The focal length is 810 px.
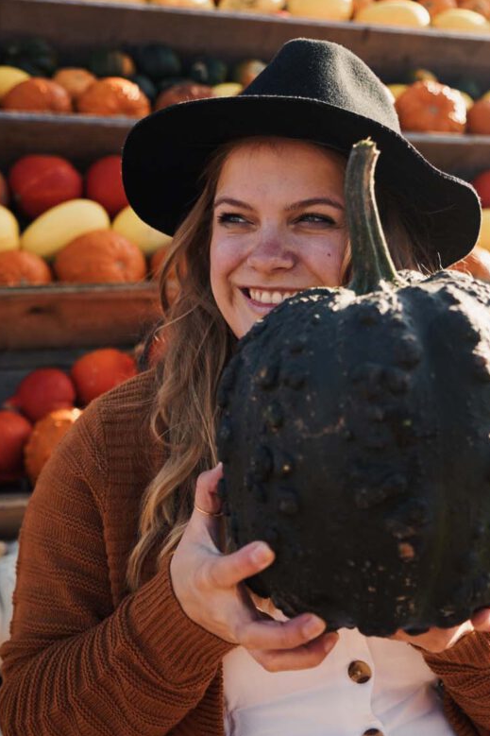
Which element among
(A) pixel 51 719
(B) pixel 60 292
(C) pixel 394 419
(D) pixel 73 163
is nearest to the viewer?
(C) pixel 394 419

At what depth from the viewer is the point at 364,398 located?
1094mm

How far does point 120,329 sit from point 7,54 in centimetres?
192

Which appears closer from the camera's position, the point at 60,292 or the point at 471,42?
the point at 60,292

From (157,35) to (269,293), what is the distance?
382 cm

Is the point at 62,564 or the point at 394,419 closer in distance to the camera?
the point at 394,419

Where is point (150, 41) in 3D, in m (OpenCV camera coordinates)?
(-0.59, -2.05, 5.02)

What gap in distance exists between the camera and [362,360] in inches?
44.2

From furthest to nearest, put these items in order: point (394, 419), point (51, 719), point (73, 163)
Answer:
point (73, 163)
point (51, 719)
point (394, 419)

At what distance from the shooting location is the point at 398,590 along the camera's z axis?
114cm

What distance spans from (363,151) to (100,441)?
968mm

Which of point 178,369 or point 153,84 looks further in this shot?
point 153,84

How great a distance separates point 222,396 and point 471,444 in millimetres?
383

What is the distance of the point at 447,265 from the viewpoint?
2.15 metres

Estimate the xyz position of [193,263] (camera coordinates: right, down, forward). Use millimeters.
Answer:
(-139, -282, 2166)

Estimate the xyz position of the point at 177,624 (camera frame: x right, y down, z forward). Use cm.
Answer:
(-12, 48, 152)

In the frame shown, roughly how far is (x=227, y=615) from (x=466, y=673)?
25.1 inches

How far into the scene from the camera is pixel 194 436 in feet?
6.04

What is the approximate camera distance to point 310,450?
1.13 meters

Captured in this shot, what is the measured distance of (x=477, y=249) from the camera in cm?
457

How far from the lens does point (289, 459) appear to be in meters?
1.14

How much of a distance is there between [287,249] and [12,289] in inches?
95.4

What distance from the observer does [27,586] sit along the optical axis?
1.85 meters
